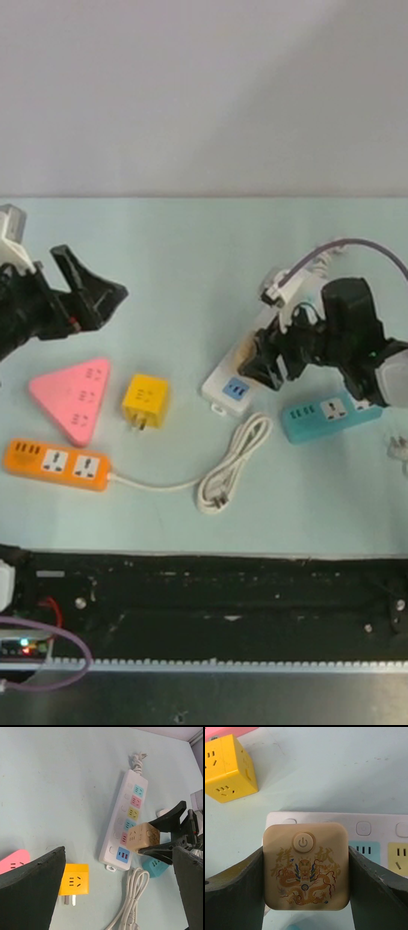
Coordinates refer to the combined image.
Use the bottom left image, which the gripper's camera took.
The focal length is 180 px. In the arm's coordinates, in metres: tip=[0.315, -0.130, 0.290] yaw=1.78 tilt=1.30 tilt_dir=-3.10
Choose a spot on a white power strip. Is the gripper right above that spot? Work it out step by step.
White power strip: pixel (128, 814)
Going straight down, the gripper lands at: (51, 881)
Gap right in the image ≈ 0.176 m
Gap up in the image ≈ 0.187 m
Image right, in the arm's axes = (cos(yaw), sin(yaw)) = (cos(1.78), sin(1.78)) = (-0.208, 0.978)
Image up, in the arm's axes = (-sin(yaw), cos(yaw)) = (-0.978, -0.208)
Move = gap right × image right + gap up × image up = 0.176 × (-0.208, 0.978) + 0.187 × (-0.978, -0.208) = (-0.219, 0.133) m
Goal = tip + move = (0.315, -0.130) + (-0.219, 0.133) = (0.096, 0.003) m
Distance to move = √((-0.219)² + 0.133²) = 0.256 m
Lined up (within 0.02 m)? 0.256 ≥ 0.02, so no
